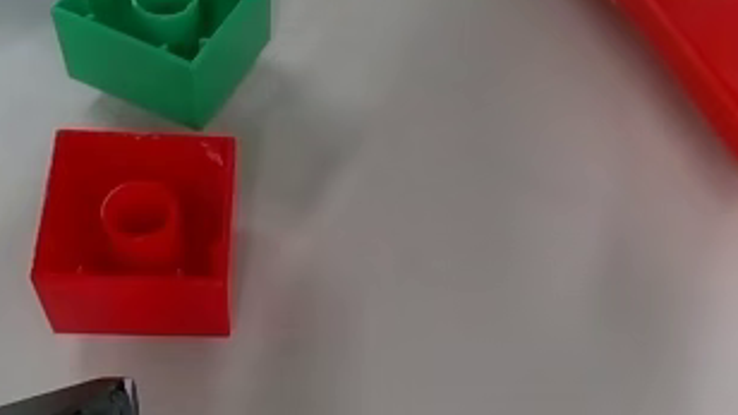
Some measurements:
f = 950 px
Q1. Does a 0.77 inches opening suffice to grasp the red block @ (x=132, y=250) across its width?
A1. No.

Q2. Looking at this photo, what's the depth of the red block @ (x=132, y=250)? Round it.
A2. About 6 inches.

